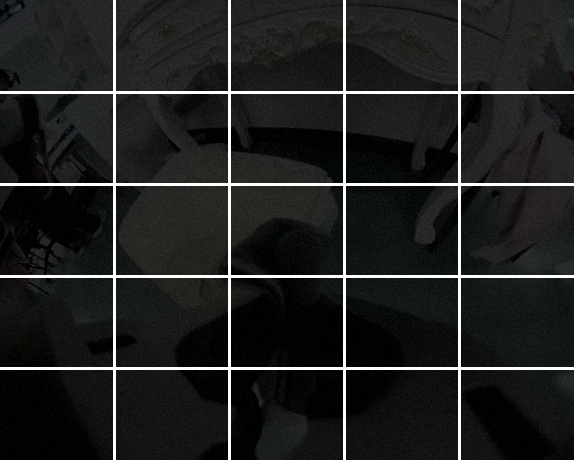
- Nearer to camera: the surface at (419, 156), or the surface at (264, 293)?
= surface at (264, 293)
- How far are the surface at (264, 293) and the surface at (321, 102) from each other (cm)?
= 81.2
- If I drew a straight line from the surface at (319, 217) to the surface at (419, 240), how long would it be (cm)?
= 52.2
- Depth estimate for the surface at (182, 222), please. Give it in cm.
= 21.7
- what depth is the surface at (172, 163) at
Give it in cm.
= 29.3
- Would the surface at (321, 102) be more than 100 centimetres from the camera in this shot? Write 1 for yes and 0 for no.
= 0
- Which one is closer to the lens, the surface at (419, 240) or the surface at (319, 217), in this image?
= surface at (319, 217)
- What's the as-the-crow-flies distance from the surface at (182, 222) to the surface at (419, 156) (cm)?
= 85.9
